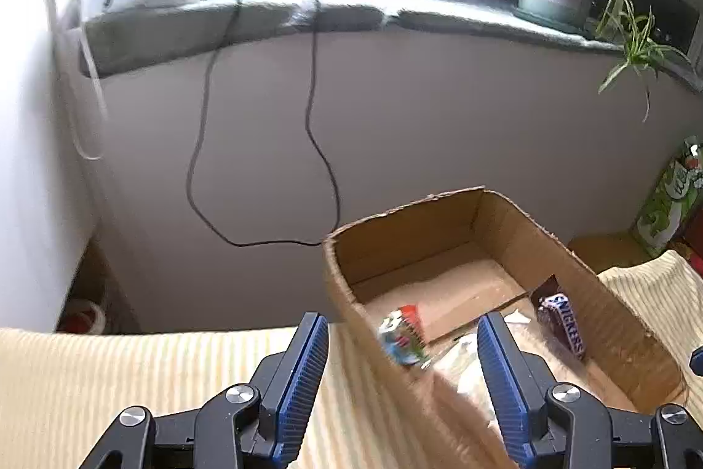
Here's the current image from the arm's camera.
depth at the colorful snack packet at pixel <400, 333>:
25cm.
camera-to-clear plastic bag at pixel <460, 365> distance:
23cm.
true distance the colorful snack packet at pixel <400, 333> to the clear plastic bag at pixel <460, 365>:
5cm.
